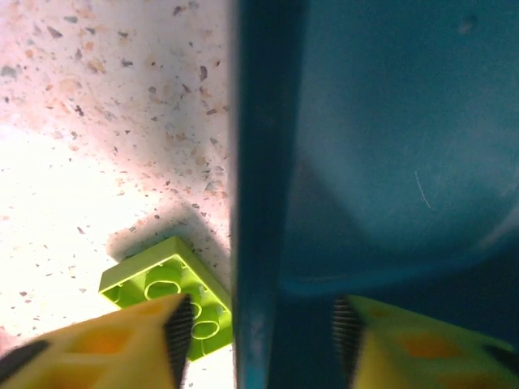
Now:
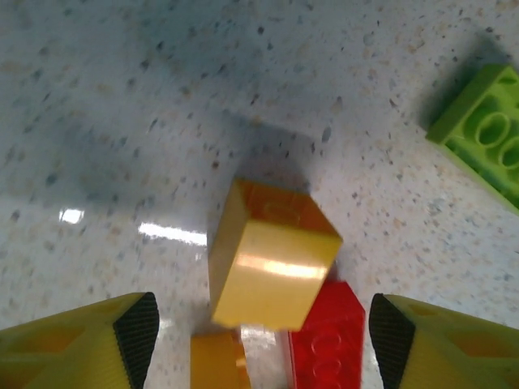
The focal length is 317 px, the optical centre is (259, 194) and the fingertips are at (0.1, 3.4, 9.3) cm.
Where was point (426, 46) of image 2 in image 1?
[126, 197]
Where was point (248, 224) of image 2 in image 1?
out of view
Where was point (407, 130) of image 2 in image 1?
[95, 255]
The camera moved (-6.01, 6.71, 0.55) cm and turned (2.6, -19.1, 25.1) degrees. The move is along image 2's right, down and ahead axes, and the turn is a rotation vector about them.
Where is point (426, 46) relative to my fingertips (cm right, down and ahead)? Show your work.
Match in image 1: (126, 197)
Lens distortion: small
Without the rotation = (126, 197) rotated by (-2.6, 19.1, -25.1) degrees = (251, 241)
Shift in y = 241 - 46 = 195 px
Pixels from centre = 241 - 194 = 47 px
Depth = (focal length × move down - pixels from centre × move ahead) / shift = (317 × 6.71 - 47 × 0.55) / 195 = (2127.07 - 25.85) / 195 = 2101.22 / 195 = 10.8 cm
Right of the camera = (x - centre x) × depth / focal length = (426 - 259) × 10.8 / 317 = 5.7 cm
Down from the camera = (y - centre y) × depth / focal length = (46 - 194) × 10.8 / 317 = -5.0 cm
Offset = (right, down, depth) - fingertips = (5.7, -5.0, 10.8) - (0.1, 3.4, 9.3) = (5.6, -8.4, 1.5) cm
Between the fingers? no
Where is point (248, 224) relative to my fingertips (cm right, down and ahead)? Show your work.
Match in image 1: out of view, so can't triangulate
Estimated depth ≈ 8.8 cm
Right of the camera = (x - centre x) × depth / focal length = (248 - 259) × 8.8 / 317 = -0.3 cm
Down from the camera = (y - centre y) × depth / focal length = (224 - 194) × 8.8 / 317 = 0.8 cm
Offset = (right, down, depth) - fingertips = (-0.3, 0.8, 8.8) - (0.1, 3.4, 9.3) = (-0.4, -2.6, -0.5) cm
Between the fingers? no
